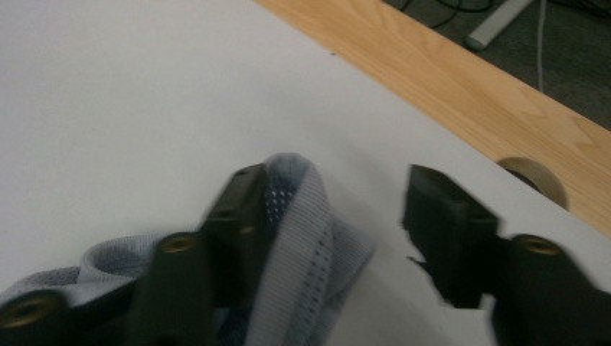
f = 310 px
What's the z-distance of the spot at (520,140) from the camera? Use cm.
The camera is 21.5 cm from the spot at (520,140).
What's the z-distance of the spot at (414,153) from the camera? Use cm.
The camera is 18.5 cm from the spot at (414,153).
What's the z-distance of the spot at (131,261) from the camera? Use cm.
The camera is 12.5 cm from the spot at (131,261).
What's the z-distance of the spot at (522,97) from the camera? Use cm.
The camera is 23.3 cm from the spot at (522,97).
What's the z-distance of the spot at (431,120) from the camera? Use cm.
The camera is 19.7 cm from the spot at (431,120).
